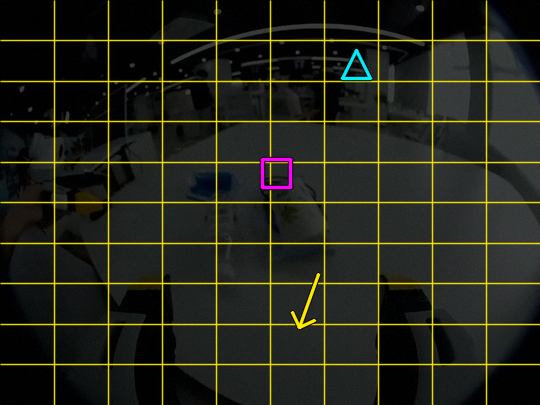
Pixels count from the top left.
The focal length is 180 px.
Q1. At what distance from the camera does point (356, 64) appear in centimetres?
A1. 394.2

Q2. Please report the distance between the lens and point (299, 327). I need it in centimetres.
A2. 16.3

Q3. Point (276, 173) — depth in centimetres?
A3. 47.3

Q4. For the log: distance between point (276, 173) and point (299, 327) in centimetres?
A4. 37.7

